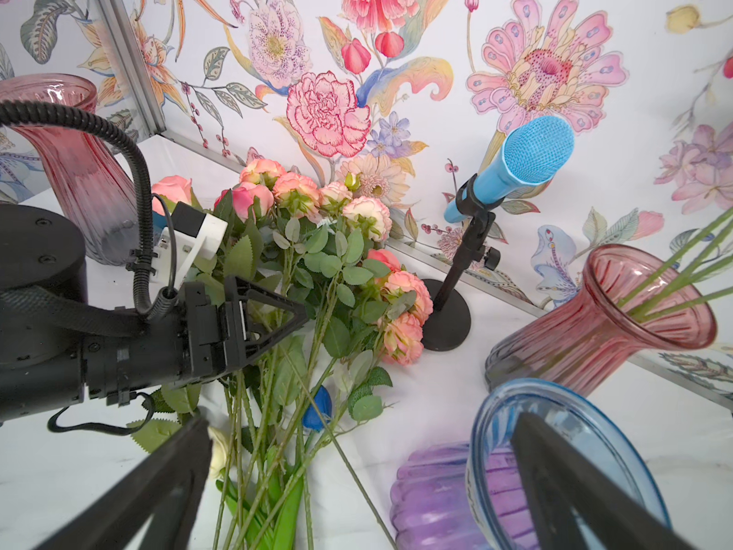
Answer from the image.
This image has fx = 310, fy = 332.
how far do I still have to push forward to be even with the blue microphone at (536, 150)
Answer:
19.0 cm
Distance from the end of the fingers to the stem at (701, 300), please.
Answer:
32.3 cm
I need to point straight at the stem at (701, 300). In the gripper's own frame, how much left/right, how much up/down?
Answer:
28.0 cm to the right, then 5.1 cm down
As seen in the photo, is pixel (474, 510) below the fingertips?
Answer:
Yes
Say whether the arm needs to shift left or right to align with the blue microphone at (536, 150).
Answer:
Right
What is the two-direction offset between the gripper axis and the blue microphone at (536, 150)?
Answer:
13.6 cm to the right, then 5.5 cm up
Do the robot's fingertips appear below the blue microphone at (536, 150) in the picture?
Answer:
Yes
